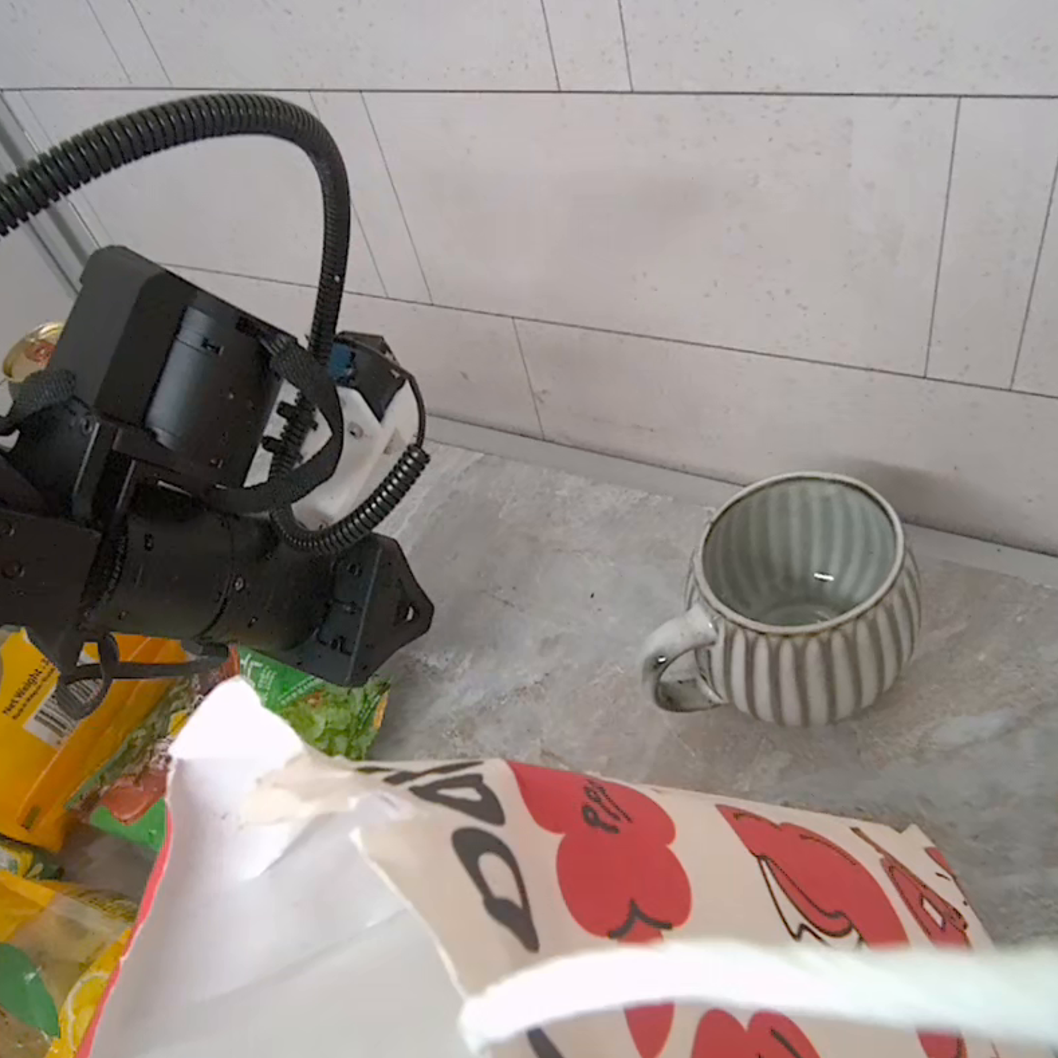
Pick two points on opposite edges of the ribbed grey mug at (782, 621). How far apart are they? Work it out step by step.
Physical span ≈ 10.9 cm
Opposite edges: (770, 721), (800, 472)
Apparent span = sqrt((800 - 770)^2 + (721 - 472)^2) = 251 px
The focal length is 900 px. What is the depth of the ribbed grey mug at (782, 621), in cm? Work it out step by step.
Depth = focal length * physical span / apparent span = 900 * 10.9 / 251 = 39.1 cm
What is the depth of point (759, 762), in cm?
42.0
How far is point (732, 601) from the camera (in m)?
0.43
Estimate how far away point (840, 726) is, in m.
0.42
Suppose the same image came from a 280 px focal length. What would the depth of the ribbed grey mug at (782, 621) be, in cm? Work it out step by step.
Depth = focal length * physical span / apparent span = 280 * 10.9 / 251 = 12.2 cm
